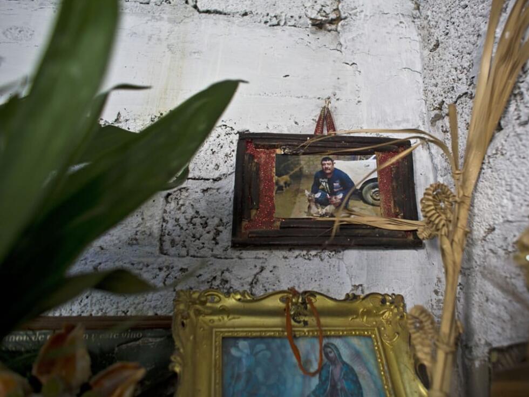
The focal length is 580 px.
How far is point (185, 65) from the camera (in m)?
0.924
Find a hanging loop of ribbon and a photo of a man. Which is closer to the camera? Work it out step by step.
Hanging loop of ribbon: at (292, 335), depth ≈ 71.3 cm
Photo of a man: at (325, 185), depth ≈ 84.8 cm
Depths: 71.3 < 84.8
Answer: hanging loop of ribbon
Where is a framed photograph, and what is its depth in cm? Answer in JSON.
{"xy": [319, 192], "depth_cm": 84.3}
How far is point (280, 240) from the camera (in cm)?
80.5
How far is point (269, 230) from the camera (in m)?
0.807
